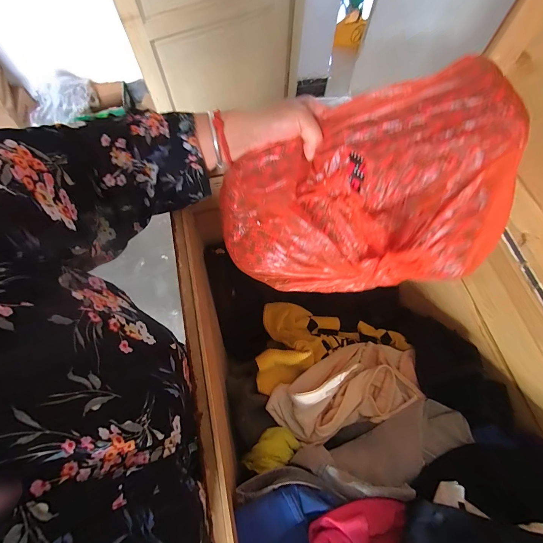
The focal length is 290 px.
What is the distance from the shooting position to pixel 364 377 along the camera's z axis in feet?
1.666

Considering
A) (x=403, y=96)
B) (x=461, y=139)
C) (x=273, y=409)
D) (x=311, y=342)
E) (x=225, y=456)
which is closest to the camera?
(x=461, y=139)

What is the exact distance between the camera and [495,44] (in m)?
0.376

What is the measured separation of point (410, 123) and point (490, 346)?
15.03 inches

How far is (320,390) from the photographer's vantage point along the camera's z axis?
450mm

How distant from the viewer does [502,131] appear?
266 millimetres

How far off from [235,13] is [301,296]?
1.343m

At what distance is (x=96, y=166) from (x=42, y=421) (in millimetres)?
261

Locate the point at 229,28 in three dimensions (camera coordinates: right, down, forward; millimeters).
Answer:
(-186, -1089, 1295)

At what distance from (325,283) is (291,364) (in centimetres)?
19.4

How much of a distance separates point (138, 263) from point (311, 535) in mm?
1411

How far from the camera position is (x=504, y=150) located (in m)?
0.267

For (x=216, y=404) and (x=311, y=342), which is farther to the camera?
(x=311, y=342)

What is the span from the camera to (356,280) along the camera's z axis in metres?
0.367

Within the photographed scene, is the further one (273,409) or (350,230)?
(273,409)

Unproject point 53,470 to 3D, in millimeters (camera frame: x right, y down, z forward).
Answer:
(-129, 118, 176)

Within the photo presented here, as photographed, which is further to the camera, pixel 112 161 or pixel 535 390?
pixel 535 390

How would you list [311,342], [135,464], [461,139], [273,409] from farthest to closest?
[311,342]
[273,409]
[461,139]
[135,464]

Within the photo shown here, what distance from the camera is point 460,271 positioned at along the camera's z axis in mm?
303

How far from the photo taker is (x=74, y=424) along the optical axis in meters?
0.189

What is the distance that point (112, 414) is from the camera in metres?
0.212

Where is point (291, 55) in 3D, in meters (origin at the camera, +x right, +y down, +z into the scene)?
(0.107, -1.127, 1.509)

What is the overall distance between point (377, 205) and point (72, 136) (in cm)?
34.2
